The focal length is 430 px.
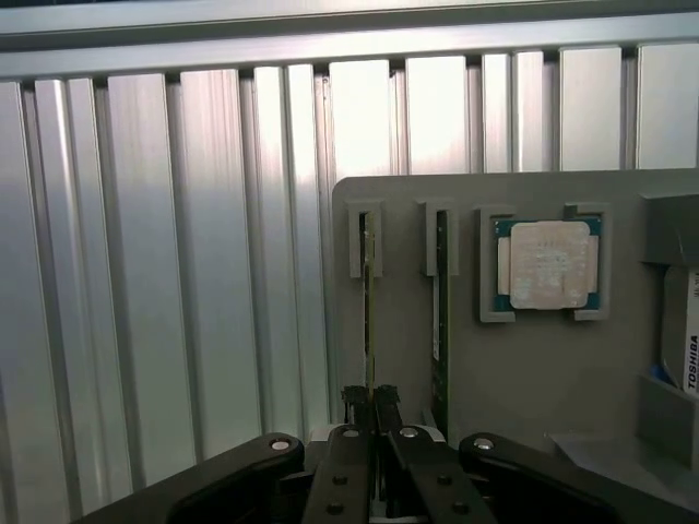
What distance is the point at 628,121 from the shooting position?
22.3cm

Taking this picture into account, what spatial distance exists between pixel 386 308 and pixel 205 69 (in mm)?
162

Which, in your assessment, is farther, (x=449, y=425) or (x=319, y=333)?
(x=319, y=333)

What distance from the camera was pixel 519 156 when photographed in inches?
8.91

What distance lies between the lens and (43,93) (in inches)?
9.15

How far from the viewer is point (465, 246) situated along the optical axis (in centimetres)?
22.0

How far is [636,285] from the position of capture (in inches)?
8.68

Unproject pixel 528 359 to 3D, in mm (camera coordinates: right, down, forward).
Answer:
(95, 49, 226)

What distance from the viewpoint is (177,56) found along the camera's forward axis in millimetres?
227

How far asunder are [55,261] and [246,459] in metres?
0.211

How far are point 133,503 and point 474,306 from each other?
0.181m

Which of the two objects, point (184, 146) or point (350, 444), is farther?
point (184, 146)

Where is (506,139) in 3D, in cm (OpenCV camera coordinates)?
(8.4, -6.8, 22.6)

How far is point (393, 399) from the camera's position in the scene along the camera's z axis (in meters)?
0.141

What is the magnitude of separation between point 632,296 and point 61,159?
31.6cm

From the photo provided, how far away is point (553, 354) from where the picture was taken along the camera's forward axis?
0.225 meters
